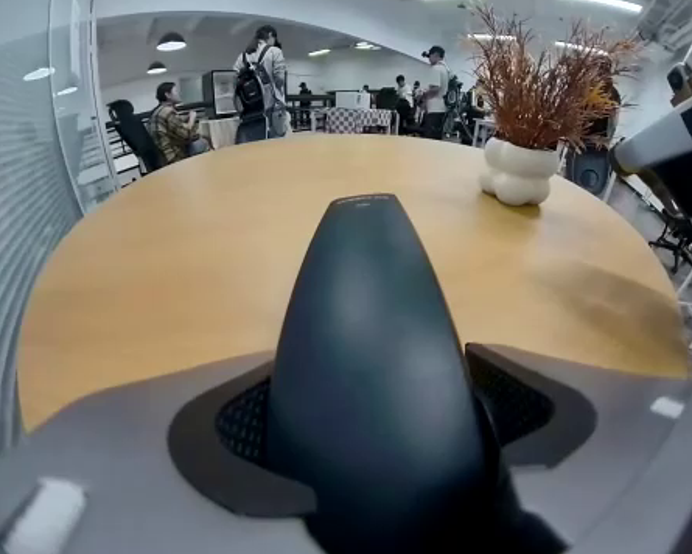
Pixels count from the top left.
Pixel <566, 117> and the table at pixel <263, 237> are 14 inches apart.
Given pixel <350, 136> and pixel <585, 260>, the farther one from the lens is pixel <350, 136>.
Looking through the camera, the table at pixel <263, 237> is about 9 inches away.
